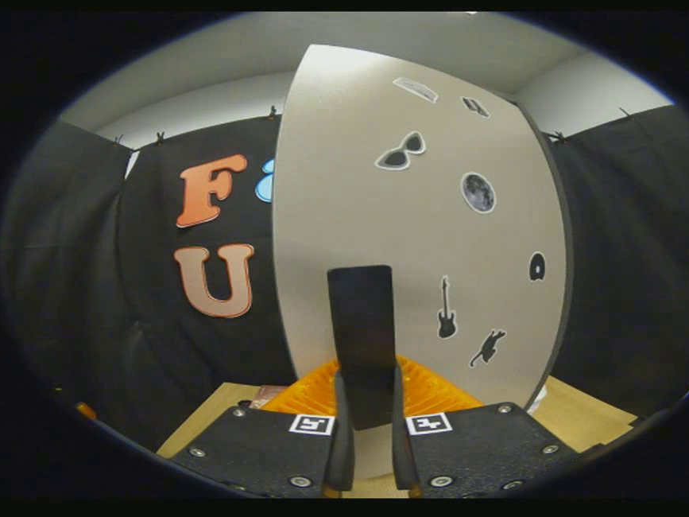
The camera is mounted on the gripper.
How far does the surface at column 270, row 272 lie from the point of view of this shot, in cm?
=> The depth is 78.5 cm.
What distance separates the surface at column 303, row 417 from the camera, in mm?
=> I'd say 68 mm.
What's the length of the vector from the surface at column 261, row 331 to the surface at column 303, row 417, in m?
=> Approximately 0.833 m.
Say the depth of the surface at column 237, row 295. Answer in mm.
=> It's about 790 mm away.
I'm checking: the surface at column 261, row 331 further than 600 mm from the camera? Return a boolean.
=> True
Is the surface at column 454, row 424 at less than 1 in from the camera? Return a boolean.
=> False
